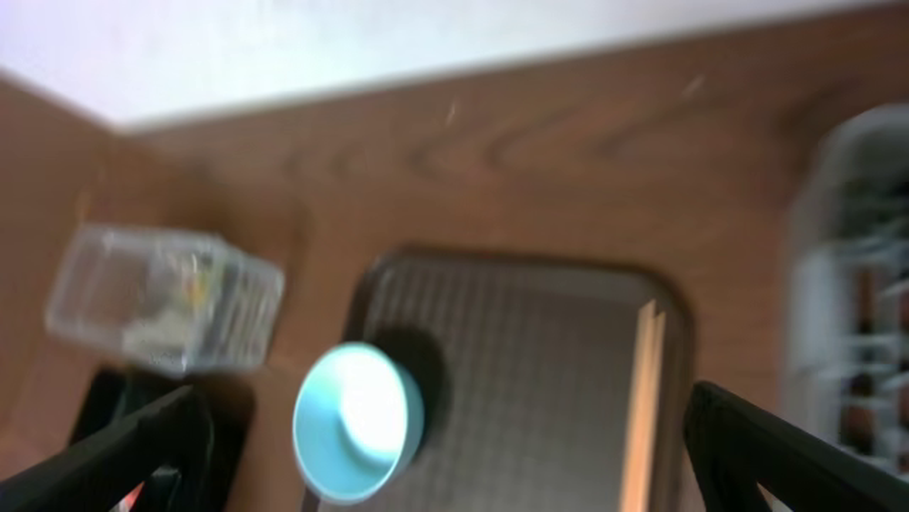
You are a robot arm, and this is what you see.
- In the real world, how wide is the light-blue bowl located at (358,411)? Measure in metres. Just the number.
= 0.125
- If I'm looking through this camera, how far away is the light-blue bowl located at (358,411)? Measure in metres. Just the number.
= 0.435
